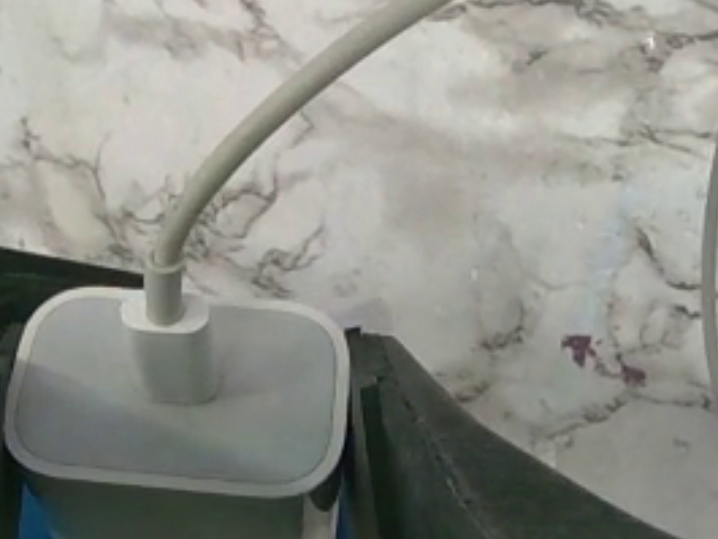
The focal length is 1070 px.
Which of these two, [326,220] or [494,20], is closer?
[494,20]

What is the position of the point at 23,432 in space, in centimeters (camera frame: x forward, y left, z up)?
(12.4, 4.0, -1.9)

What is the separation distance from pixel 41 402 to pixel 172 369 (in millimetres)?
17

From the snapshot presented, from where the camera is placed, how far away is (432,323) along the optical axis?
1.113 feet

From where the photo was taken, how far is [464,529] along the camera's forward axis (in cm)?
8.1

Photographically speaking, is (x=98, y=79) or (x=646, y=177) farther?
(x=98, y=79)

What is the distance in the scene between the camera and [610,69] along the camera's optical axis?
30.7 cm

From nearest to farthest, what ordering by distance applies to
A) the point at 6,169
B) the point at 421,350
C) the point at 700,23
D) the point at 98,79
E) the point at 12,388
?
the point at 12,388
the point at 700,23
the point at 421,350
the point at 98,79
the point at 6,169

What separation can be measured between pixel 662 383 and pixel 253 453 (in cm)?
19.5

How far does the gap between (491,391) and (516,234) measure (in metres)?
0.048

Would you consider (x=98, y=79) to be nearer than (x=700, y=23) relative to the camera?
No

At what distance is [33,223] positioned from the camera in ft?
1.477

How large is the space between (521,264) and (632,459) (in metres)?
0.063

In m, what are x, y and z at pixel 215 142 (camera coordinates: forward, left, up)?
(0.391, 0.054, 0.047)

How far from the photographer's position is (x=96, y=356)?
0.131 metres

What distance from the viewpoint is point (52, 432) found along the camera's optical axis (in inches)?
4.99

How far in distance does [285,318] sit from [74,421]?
0.095 feet

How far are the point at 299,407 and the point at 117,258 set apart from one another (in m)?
0.305

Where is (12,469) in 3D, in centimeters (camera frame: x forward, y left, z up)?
(12.2, 4.1, -2.4)

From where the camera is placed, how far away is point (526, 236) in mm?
321

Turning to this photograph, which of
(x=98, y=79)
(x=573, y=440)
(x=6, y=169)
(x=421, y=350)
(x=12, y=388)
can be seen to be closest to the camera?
(x=12, y=388)

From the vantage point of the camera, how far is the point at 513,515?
3.32 inches

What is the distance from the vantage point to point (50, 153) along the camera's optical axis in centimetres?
44.5
